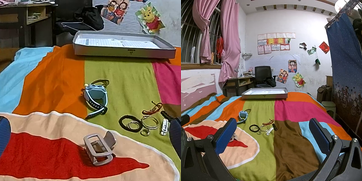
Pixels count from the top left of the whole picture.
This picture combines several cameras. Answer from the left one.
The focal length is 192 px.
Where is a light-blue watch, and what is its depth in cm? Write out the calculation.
Pixel: (95, 97)
Opposite edges: (85, 99), (107, 99)
Apparent size = 107 - 85 = 22 px
Real size ~ 5.8 cm
Distance = focal length * real size / apparent size = 192 * 5.8 / 22 = 50.6 cm
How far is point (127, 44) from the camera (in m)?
0.753
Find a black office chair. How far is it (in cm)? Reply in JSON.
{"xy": [73, 9], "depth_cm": 213.0}
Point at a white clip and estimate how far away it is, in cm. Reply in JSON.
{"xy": [164, 125], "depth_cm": 42.9}
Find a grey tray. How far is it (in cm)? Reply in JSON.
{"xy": [124, 51], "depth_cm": 60.2}
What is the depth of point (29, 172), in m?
0.259
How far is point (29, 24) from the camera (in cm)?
143.7
